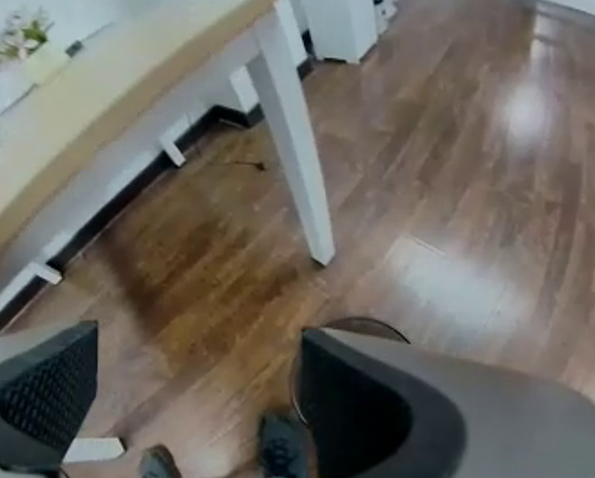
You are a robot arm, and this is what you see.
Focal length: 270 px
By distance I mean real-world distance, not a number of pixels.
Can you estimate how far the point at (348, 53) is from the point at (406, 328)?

53.6 inches

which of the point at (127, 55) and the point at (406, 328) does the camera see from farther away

the point at (406, 328)

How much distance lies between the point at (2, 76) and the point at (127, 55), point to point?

33.1 inches

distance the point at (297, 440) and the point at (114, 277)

37.0 inches

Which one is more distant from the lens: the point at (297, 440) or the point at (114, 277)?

the point at (114, 277)

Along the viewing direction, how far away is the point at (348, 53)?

53.2 inches

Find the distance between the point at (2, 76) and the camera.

18.1 inches

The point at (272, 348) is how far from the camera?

31.6 inches

